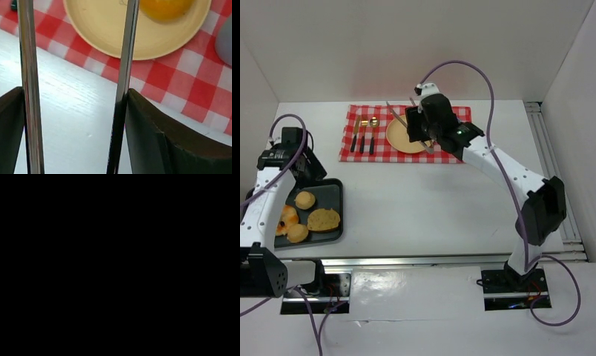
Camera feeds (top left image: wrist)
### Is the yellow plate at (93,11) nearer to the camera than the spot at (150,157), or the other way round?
the spot at (150,157)

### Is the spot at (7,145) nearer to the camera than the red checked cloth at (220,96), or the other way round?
the spot at (7,145)

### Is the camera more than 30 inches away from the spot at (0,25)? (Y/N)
N

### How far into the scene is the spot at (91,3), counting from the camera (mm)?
385 millimeters

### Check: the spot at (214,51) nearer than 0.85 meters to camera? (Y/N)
Y

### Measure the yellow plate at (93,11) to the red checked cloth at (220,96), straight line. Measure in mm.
203 millimeters

